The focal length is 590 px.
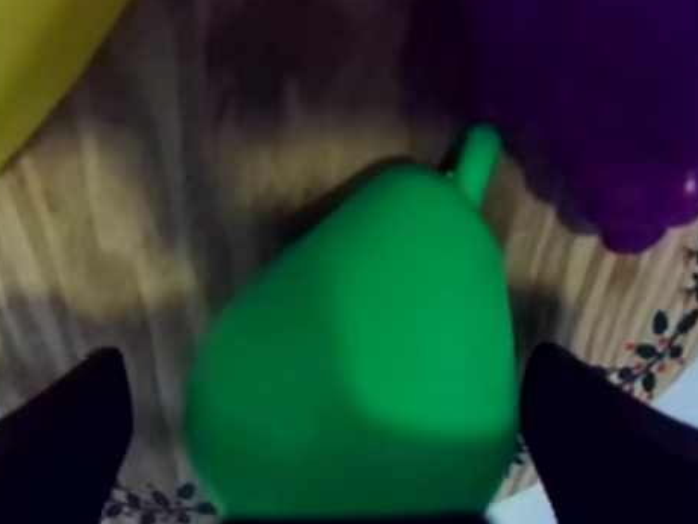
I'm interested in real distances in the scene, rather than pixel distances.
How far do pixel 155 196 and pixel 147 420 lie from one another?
0.069 meters

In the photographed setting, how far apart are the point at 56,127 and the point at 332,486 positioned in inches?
3.91

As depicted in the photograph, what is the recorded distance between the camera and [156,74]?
0.394 feet

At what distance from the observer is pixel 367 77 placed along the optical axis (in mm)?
127

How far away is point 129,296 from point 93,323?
1.4 centimetres

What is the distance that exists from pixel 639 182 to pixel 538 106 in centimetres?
2.8

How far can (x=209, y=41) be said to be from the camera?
0.388 feet

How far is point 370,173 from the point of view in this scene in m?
0.137

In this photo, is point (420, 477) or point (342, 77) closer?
point (420, 477)

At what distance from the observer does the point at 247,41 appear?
119mm

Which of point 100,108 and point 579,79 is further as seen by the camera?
point 100,108

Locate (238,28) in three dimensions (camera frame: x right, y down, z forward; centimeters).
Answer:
(-2.3, -5.0, 11.7)

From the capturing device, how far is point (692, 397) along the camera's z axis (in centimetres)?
18.9

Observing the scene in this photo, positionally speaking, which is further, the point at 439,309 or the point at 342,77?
the point at 342,77

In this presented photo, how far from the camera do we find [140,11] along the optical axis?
0.369 feet

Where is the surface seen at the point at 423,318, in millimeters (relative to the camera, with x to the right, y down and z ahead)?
(13, 10, 104)

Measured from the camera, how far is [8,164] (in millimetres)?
123

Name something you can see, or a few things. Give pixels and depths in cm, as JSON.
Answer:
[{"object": "wooden board", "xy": [167, 197], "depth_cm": 13.5}, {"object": "pear", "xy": [374, 426], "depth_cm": 9.9}]
